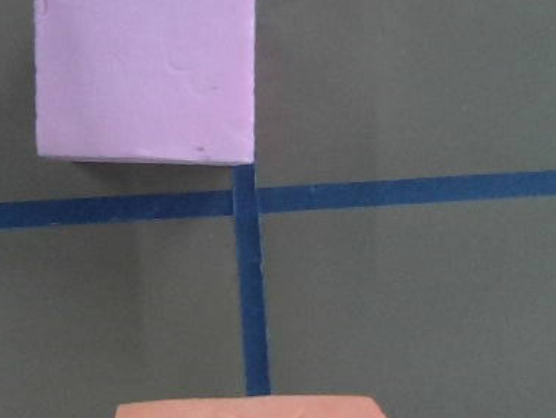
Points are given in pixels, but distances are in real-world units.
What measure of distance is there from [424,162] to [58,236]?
0.142 meters

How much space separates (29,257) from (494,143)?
18.2 cm

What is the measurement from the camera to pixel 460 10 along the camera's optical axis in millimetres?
265

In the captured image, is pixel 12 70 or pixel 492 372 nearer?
pixel 12 70

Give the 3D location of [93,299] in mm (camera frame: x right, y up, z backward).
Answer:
(-69, -34, -248)

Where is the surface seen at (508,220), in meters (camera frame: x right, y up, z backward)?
(0.089, -0.005, -0.273)

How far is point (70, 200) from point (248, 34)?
97 mm

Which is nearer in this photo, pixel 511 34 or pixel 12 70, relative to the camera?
pixel 12 70

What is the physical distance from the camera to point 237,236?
0.256 metres

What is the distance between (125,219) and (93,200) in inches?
0.54

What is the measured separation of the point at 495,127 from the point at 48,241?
0.176 metres

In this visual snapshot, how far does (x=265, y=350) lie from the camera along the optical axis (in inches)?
10.26

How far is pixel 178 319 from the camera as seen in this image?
10.01 inches

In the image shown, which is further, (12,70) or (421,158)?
(421,158)

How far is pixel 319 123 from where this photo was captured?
0.259m

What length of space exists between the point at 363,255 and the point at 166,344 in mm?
83

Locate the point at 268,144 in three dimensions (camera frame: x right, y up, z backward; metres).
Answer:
(-0.004, 0.024, -0.256)

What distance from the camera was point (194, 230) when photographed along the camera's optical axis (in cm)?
25.3

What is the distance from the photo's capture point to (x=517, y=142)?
0.892 ft

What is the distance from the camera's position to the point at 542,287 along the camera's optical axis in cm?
27.7

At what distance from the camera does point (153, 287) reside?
252 millimetres
